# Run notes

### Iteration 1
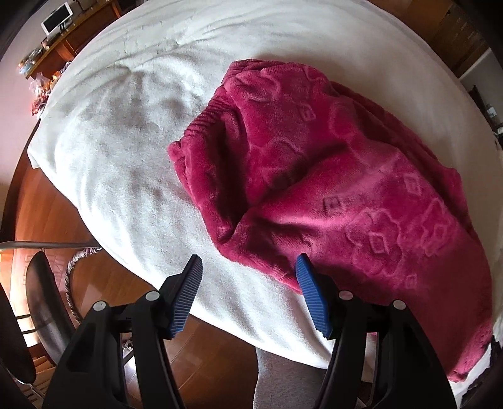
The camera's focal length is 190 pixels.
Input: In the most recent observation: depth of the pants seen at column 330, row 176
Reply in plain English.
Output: The pants seen at column 330, row 176 appears at a camera distance of 14.9cm.
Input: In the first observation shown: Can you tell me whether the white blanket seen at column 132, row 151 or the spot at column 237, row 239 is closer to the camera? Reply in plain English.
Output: Comparing how far the white blanket seen at column 132, row 151 and the spot at column 237, row 239 are from the camera, the nearer is the spot at column 237, row 239.

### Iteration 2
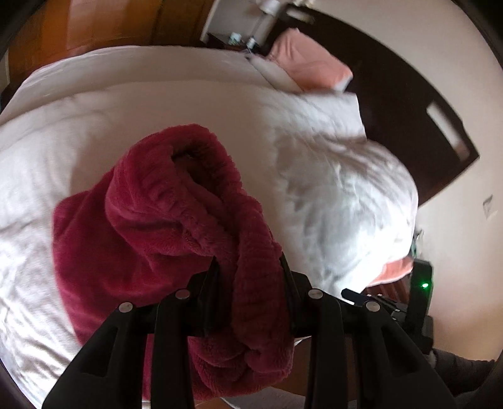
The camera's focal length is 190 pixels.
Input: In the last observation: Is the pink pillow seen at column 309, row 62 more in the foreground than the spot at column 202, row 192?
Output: no
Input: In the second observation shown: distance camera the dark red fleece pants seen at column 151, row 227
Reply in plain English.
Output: The z-distance from the camera to the dark red fleece pants seen at column 151, row 227 is 11.4cm.
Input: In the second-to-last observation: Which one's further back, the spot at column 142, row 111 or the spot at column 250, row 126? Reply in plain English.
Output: Checking the spot at column 142, row 111 against the spot at column 250, row 126, the farther from the camera turns out to be the spot at column 142, row 111.
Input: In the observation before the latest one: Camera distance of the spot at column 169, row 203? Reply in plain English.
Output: From the lens, the spot at column 169, row 203 is about 22.4cm away.
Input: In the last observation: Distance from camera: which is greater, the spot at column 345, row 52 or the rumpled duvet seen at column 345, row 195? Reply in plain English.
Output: Comparing the rumpled duvet seen at column 345, row 195 and the spot at column 345, row 52, the more distant object is the spot at column 345, row 52.
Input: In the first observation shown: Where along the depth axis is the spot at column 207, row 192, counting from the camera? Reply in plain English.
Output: The spot at column 207, row 192 is at a depth of 17.7cm.
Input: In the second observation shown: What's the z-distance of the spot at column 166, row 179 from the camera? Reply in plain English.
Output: The distance from the camera to the spot at column 166, row 179 is 9.7cm.
